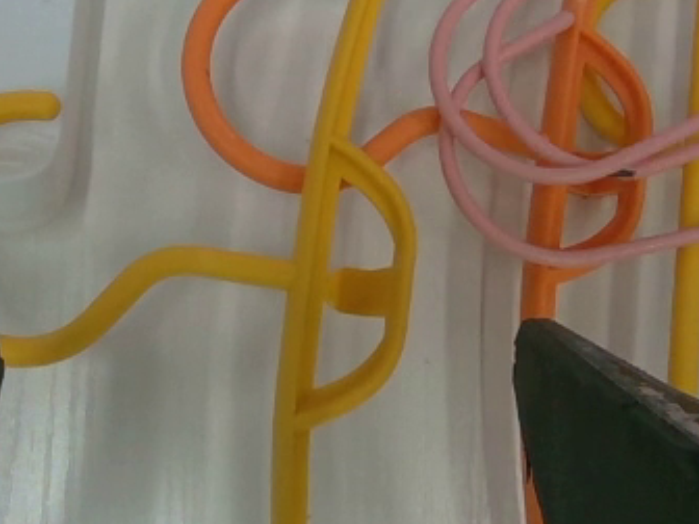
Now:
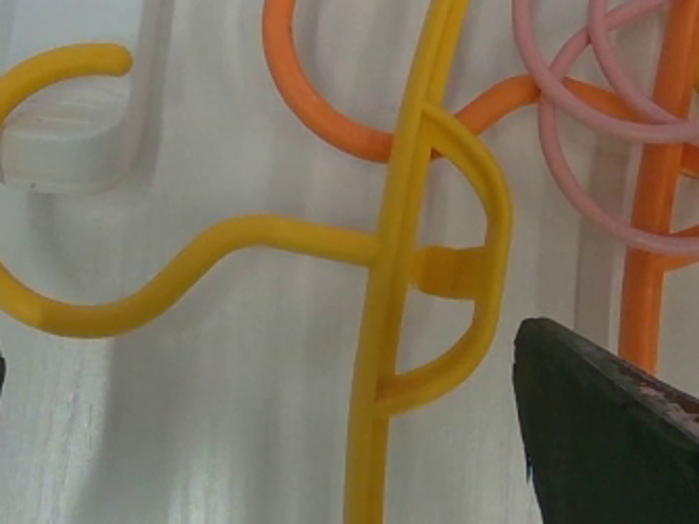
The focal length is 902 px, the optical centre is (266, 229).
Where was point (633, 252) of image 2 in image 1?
[529, 266]
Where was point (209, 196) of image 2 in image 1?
[138, 228]
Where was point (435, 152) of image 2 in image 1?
[344, 182]
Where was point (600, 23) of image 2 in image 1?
[493, 60]
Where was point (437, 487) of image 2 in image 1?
[360, 492]
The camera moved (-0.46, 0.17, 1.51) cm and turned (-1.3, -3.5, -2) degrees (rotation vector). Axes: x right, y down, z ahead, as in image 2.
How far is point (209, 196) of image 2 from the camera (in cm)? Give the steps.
Same point in image 1: (138, 228)
Lens distortion: small
With the camera's turn undone = (138, 228) rotated by (1.3, 3.5, 2) degrees = (194, 204)
Shift in x = 194 - 209 = -15 px
Pixels from centre = 194 - 266 = -72 px
Depth = (focal length × move right - pixels from centre × move ahead) / shift = (902 × (-0.46) - (-72) × 1.51) / (-15) = (-414.92 - (-108.72)) / (-15) = -306.2 / (-15) = 20.4 cm
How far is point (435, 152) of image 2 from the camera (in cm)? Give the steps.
Same point in image 1: (344, 182)
Lens distortion: small
With the camera's turn undone = (344, 182) rotated by (1.3, 3.5, 2) degrees = (402, 165)
Shift in x = 402 - 435 = -33 px
Pixels from centre = 402 - 266 = 136 px
Depth = (focal length × move right - pixels from centre × move ahead) / shift = (902 × (-0.46) - 136 × 1.51) / (-33) = (-414.92 - 205.36) / (-33) = -620.28 / (-33) = 18.8 cm
